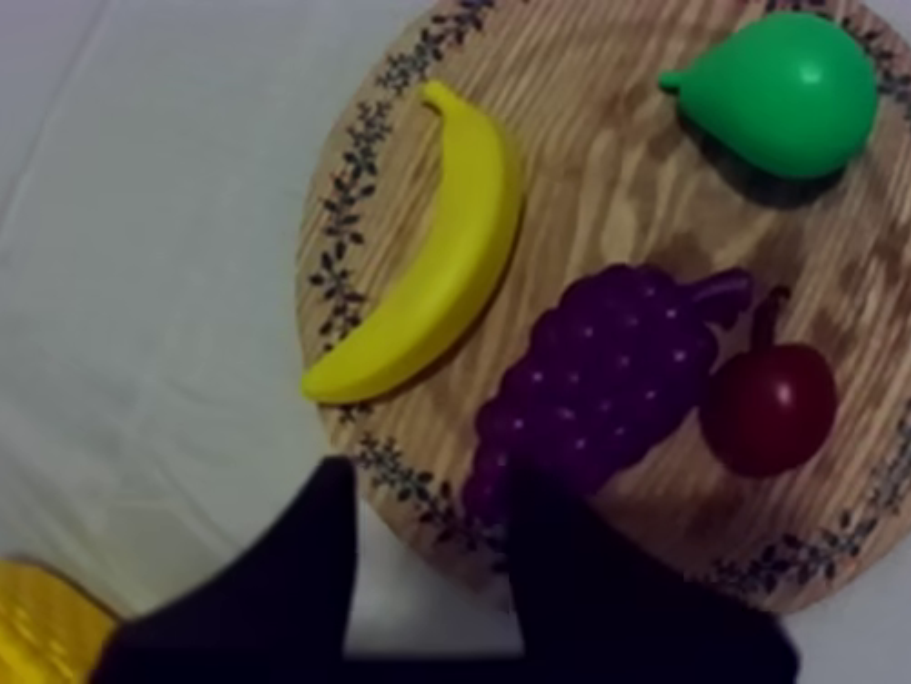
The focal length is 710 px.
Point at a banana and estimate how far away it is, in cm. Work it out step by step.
Location: (428, 310)
Edges: (374, 395), (488, 118)
Apparent span = √((488 - 374)² + (395 - 118)²) = 300 px
Actual span ≈ 13.3 cm
Distance from the camera = focal length · actual span / apparent span = 710 · 13.3 / 300 = 31.5 cm
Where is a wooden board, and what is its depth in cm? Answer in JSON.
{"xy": [877, 241], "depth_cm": 25.5}
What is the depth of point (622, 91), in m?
0.310
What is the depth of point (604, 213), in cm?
30.5
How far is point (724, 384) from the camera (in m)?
0.249
